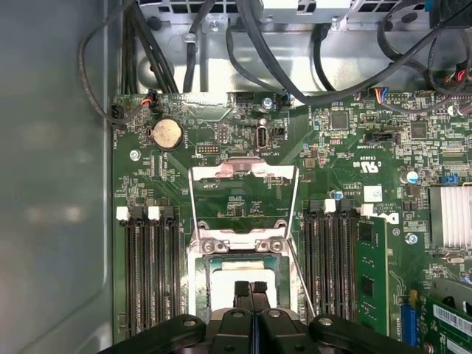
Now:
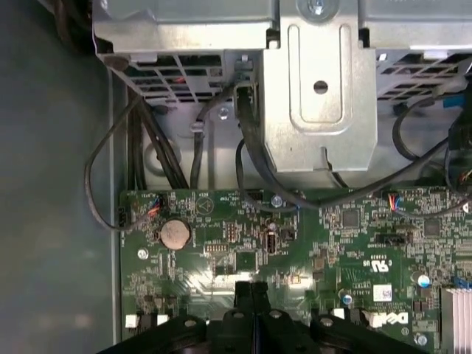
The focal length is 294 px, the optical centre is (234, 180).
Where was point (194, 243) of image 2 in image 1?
[186, 144]
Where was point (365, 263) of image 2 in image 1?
[355, 164]
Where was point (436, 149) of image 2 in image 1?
[419, 43]
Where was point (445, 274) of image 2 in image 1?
[433, 175]
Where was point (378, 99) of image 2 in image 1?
[363, 8]
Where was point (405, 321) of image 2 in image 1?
[396, 222]
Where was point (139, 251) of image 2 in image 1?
[131, 153]
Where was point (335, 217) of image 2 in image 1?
[324, 119]
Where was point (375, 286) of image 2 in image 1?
[365, 187]
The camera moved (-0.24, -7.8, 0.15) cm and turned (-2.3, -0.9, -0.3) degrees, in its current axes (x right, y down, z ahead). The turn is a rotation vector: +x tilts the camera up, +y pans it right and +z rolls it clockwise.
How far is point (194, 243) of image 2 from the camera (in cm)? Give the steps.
Match in image 1: (186, 144)
Lens distortion: small
Corrected for the turn = (186, 144) rotated by (2.3, 0.9, 0.3) degrees = (191, 132)
Parallax in y = 132 − 243 = -111 px
Pixels from centre = 132 − 180 = -48 px
Depth = (focal length × move down − pixels from centre × move ahead) ÷ parallax = (294 × (-7.8) − (-48) × 0.15) ÷ (-111) = (-2293.2 − (-7.2)) ÷ (-111) = -2286 ÷ (-111) = 20.6 cm
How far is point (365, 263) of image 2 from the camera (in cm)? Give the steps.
Match in image 1: (355, 164)
Lens distortion: small
Corrected for the turn = (355, 164) rotated by (2.3, 0.9, 0.3) degrees = (361, 153)
Parallax in y = 153 − 263 = -110 px
Pixels from centre = 153 − 180 = -27 px
Depth = (focal length × move down − pixels from centre × move ahead) ÷ parallax = (294 × (-7.8) − (-27) × 0.15) ÷ (-110) = (-2293.2 − (-4.05)) ÷ (-110) = -2289.15 ÷ (-110) = 20.8 cm
